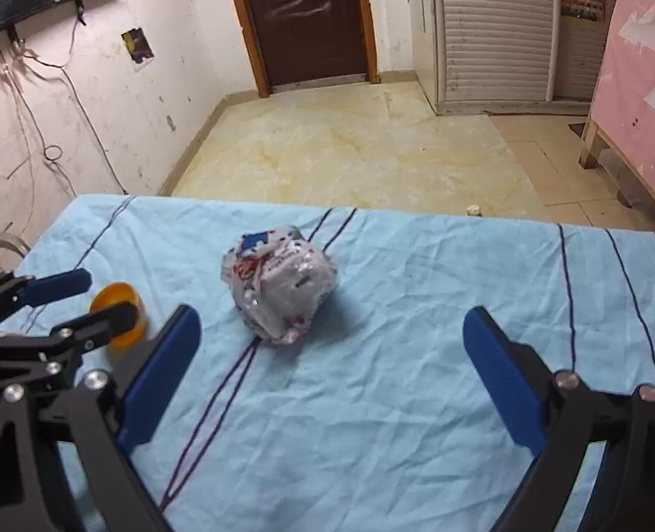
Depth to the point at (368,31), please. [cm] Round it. Maybe 182 centimeters.
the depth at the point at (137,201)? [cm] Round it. Looks like 28 centimeters.
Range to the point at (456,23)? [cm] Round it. Around 126 centimeters.
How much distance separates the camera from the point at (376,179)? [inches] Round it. It's 56 inches away.
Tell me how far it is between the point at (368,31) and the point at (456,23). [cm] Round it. Somewhere around 77 centimeters.
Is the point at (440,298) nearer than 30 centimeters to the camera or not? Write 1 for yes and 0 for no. 1
